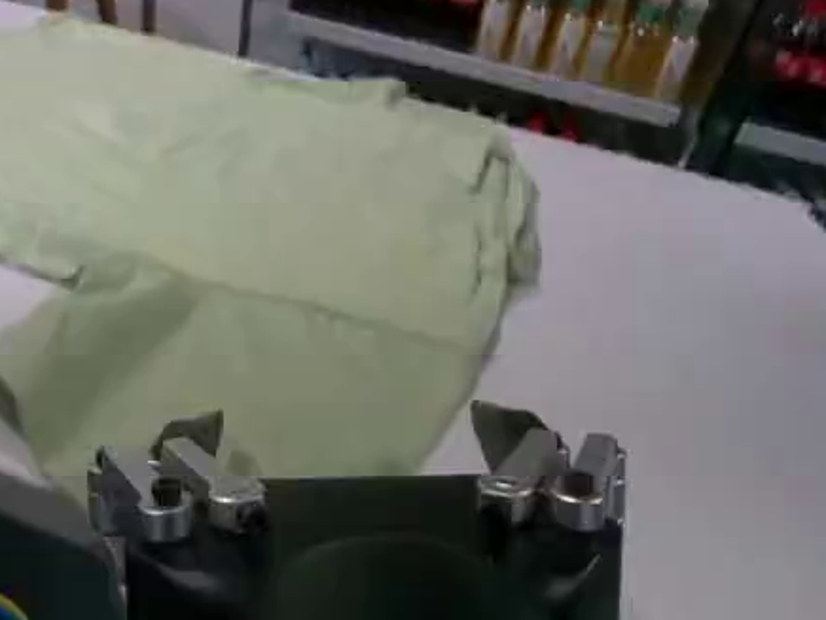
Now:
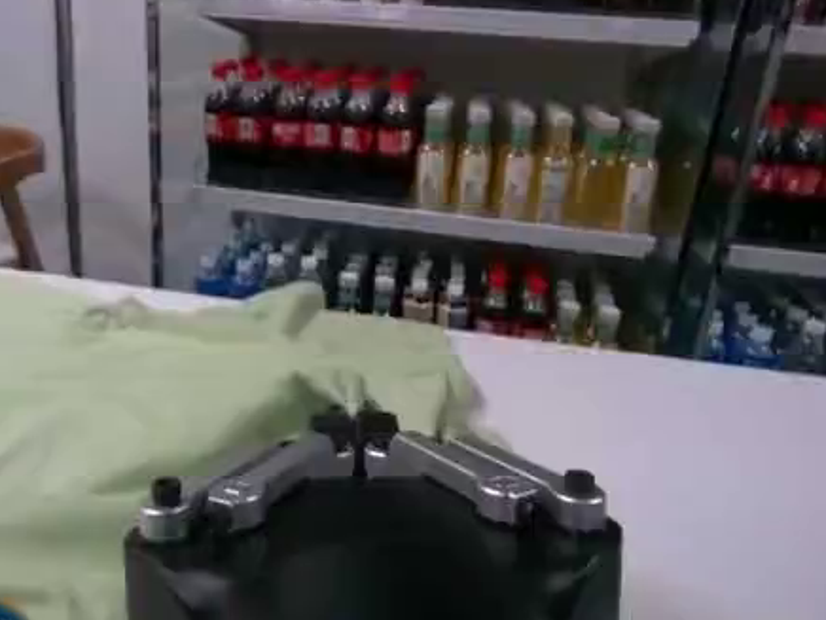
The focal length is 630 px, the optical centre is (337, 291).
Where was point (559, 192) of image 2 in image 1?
[605, 56]
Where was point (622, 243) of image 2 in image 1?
[650, 110]
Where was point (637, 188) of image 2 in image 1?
[674, 61]
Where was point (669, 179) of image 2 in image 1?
[705, 55]
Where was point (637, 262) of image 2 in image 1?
[660, 130]
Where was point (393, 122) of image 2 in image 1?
out of view
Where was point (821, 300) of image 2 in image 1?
[817, 186]
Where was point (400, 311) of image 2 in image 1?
hidden
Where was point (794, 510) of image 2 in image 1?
[686, 230]
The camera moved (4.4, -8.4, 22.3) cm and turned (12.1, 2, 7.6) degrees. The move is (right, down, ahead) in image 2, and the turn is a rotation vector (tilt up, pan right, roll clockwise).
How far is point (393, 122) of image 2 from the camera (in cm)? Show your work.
Match in image 1: out of view, so can't triangulate
Depth by eye ~ 116.6 cm
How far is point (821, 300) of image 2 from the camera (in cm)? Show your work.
Match in image 1: (817, 186)
Lens distortion: small
Corrected for the turn = (817, 186) rotated by (-12.1, -2, -7.6) degrees = (765, 262)
Disparity in x = 765 - 821 = -56 px
Pixels from centre = 765 - 337 = 428 px
Depth = (focal length * move right - pixels from centre * move ahead) / disparity = (630 * 4.4 - 428 * 22.3) / (-56) = (2772 - 9544.4) / (-56) = -6772.4 / (-56) = 120.9 cm
